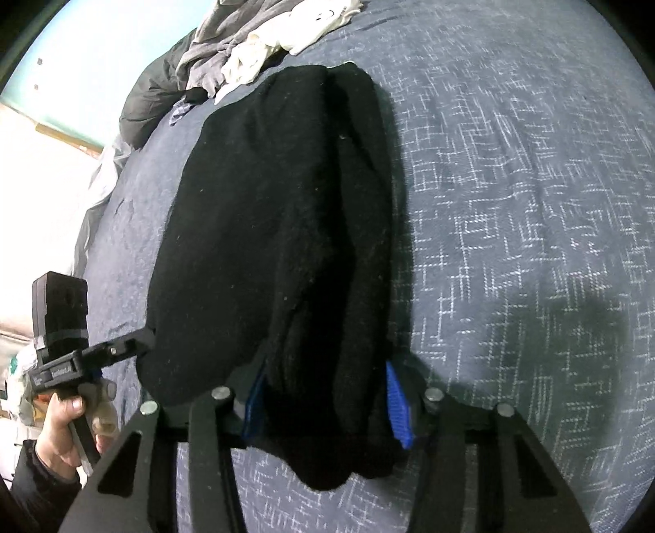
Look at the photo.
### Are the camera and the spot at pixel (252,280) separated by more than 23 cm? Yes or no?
no

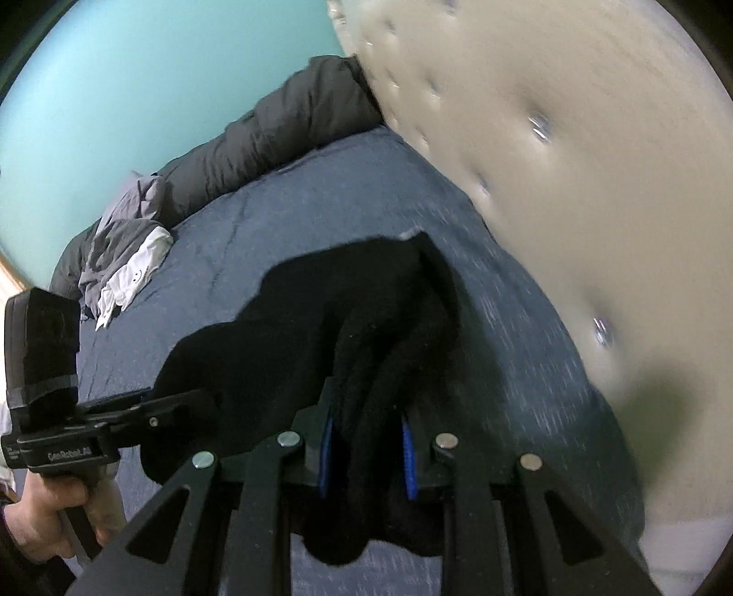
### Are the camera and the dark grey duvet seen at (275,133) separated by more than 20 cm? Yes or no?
yes

